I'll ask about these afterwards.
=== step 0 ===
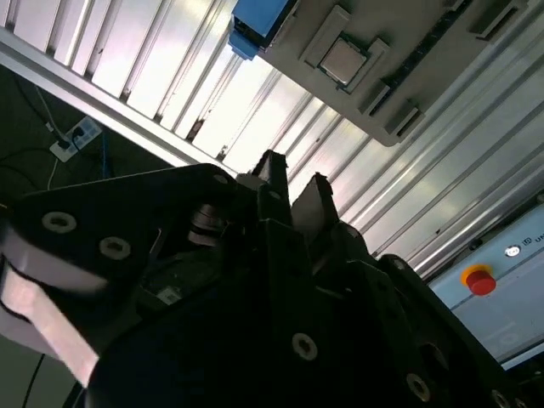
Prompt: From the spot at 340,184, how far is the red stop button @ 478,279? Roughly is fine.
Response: 0.20 metres

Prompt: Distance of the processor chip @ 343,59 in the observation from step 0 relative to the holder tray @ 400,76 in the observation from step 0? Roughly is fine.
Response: 0.06 metres

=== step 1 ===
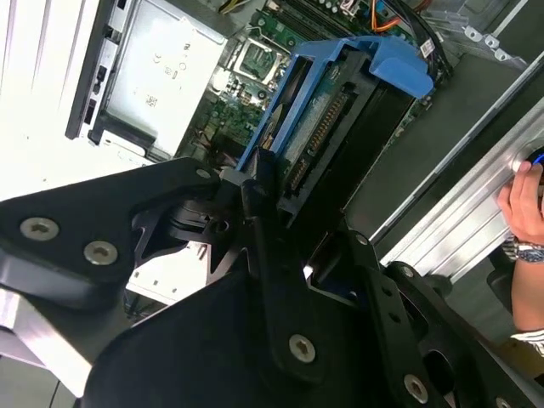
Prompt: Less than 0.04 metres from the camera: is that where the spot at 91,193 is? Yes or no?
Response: No

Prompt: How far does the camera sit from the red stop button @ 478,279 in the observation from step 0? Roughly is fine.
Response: 0.39 metres

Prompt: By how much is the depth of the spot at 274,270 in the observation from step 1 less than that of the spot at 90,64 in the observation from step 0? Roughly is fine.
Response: 0.27 metres

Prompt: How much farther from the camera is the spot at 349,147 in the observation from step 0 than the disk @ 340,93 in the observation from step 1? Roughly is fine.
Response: 0.27 metres

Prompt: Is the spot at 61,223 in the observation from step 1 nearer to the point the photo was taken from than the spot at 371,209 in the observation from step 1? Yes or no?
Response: Yes

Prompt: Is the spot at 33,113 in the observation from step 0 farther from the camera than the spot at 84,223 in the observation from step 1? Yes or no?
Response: Yes

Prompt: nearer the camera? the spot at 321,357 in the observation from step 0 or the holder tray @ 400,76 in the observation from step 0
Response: The spot at 321,357 in the observation from step 0

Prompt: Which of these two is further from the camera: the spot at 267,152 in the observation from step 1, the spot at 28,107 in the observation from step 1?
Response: The spot at 28,107 in the observation from step 1

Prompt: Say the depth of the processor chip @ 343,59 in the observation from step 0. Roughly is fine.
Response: 0.31 metres

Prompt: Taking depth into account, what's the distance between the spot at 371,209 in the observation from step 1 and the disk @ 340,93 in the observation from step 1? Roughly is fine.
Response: 0.34 metres

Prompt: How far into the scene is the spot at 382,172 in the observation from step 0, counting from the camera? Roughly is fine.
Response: 0.39 metres

